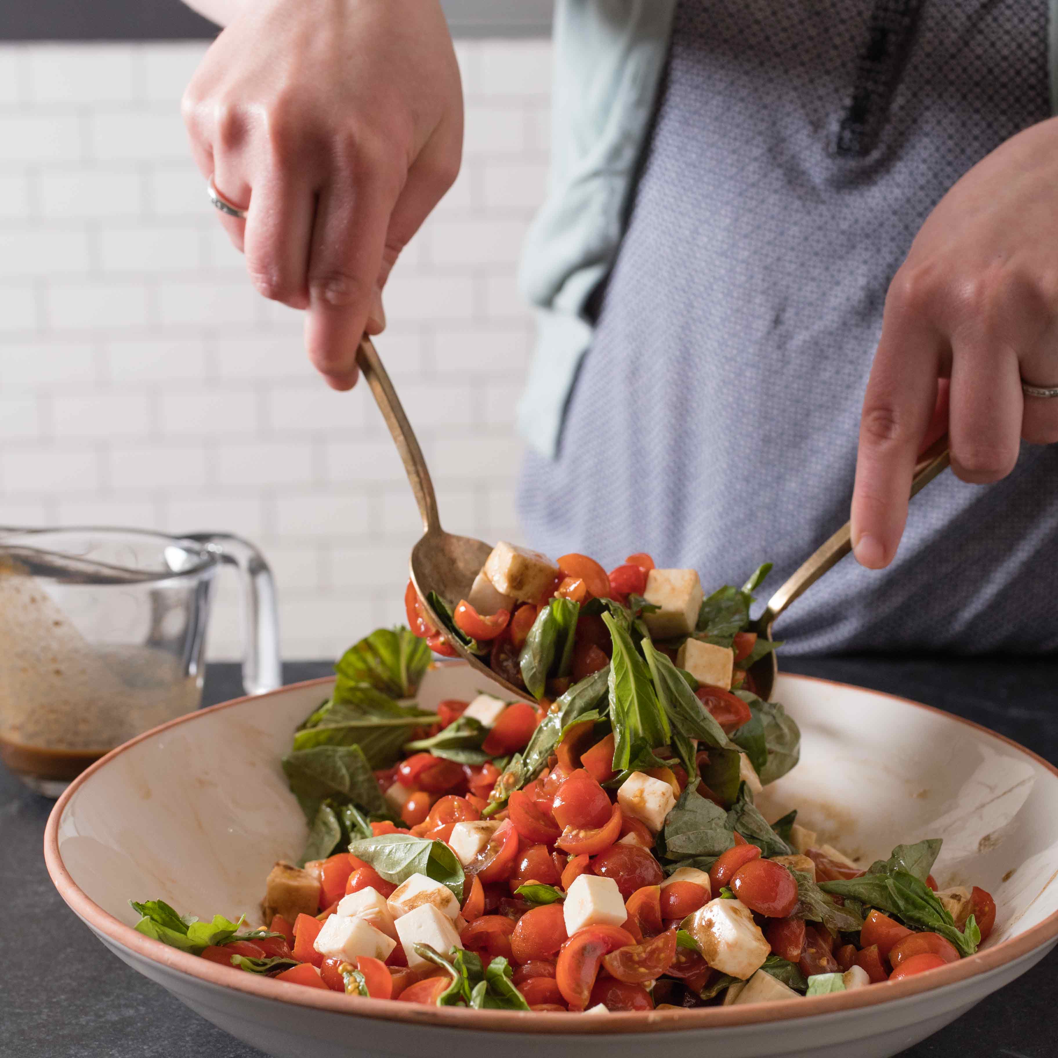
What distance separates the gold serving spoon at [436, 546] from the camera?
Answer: 0.705 meters
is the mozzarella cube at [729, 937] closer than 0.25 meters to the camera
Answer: no
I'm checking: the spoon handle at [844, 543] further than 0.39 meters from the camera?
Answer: yes
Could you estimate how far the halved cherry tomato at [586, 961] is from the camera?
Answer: 0.518 meters
